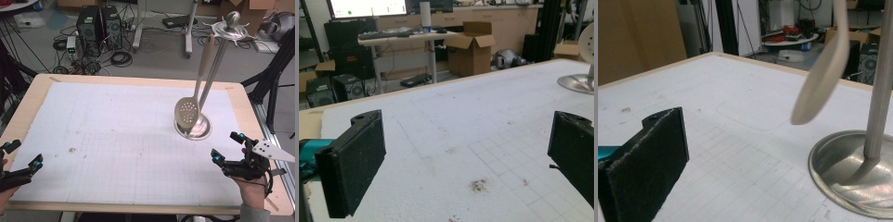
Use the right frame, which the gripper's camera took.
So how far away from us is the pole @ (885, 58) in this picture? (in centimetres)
20.6
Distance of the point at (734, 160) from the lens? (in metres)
0.322
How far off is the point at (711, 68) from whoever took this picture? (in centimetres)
68.5
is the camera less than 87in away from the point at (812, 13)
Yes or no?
No.
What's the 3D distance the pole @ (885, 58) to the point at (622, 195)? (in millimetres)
228
